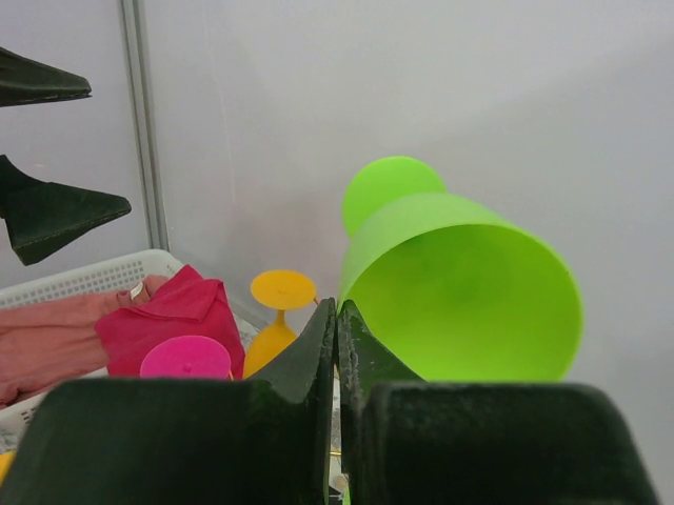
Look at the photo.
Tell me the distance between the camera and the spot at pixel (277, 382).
The spot at pixel (277, 382) appears at a camera distance of 3.0 inches.
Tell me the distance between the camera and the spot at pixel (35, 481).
The spot at pixel (35, 481) appears at a camera distance of 1.2 inches.
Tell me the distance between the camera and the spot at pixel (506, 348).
The spot at pixel (506, 348) appears at a camera distance of 6.5 inches.
